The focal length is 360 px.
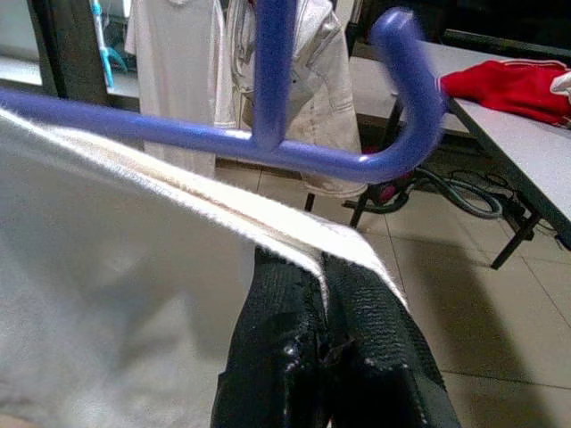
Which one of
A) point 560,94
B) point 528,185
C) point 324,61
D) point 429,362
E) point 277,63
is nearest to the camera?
point 429,362

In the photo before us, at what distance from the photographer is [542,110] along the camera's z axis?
1.831ft

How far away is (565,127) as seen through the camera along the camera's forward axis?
547 millimetres

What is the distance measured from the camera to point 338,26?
757 mm

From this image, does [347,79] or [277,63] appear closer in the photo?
[277,63]

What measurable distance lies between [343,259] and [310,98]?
0.79 meters

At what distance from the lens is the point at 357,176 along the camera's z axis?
92mm

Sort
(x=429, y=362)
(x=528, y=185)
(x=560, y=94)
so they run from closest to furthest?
(x=429, y=362) < (x=528, y=185) < (x=560, y=94)

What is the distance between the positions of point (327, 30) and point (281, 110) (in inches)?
28.78

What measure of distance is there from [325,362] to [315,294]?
0.01 m

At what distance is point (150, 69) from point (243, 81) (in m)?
0.23

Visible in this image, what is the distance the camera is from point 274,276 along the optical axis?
0.230 ft

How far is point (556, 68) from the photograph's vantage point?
0.61m

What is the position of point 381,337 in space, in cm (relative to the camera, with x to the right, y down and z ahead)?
(1.6, 2.1, 6.0)

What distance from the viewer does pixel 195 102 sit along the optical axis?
822 millimetres

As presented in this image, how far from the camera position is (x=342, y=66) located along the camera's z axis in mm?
780

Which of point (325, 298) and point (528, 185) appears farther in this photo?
point (528, 185)

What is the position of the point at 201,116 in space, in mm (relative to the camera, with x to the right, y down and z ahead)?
(-190, -218, 829)

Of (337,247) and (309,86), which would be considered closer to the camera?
(337,247)

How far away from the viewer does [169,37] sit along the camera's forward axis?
0.79m

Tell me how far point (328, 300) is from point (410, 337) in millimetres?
16

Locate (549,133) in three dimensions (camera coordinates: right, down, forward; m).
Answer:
(0.391, -0.114, 0.524)

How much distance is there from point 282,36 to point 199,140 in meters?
0.04
